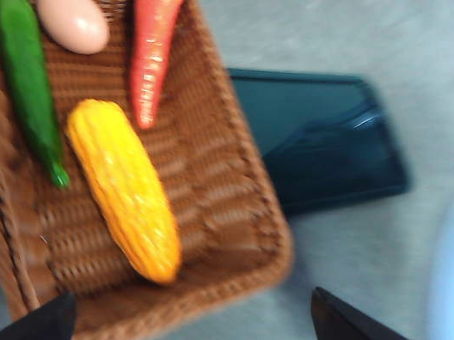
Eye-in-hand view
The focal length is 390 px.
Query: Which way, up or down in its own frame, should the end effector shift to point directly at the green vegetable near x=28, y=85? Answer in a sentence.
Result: In gripper coordinates, pointing straight at the green vegetable near x=28, y=85 requires the gripper to move up.
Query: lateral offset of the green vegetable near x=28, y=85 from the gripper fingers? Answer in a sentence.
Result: It's 0.119 m to the left.
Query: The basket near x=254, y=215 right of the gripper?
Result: Yes.
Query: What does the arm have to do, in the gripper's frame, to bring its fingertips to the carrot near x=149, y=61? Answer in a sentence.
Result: It needs 0.038 m to the left, 0.070 m up and 0.238 m forward.
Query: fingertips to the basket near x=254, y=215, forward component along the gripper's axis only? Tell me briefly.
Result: About 0.182 m along the axis.
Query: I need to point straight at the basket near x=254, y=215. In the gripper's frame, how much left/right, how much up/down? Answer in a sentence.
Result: The sideways and vertical offset from the gripper's axis to the basket near x=254, y=215 is 0.046 m to the right and 0.043 m down.
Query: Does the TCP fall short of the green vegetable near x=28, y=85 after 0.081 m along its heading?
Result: Yes.
